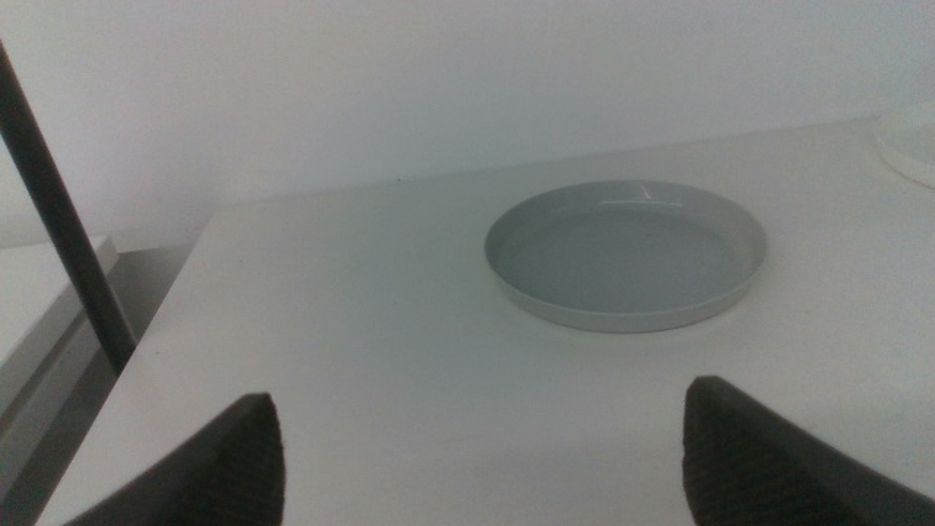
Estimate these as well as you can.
Operator: Along the tool's pointing axis, how far past the tip is the grey-blue bowl at <626, 254>, in inches?
Robot: 13.6 inches
Operator: How big is the sideways gap from the hand to the grey-blue bowl at <626, 254>, and which way, in inches?
Robot: right by 4.4 inches
Operator: If the gripper moves 30 inches in the direction it points, is it still short of the dark pole at <66, 219>, or not? (Y/N)
Robot: N
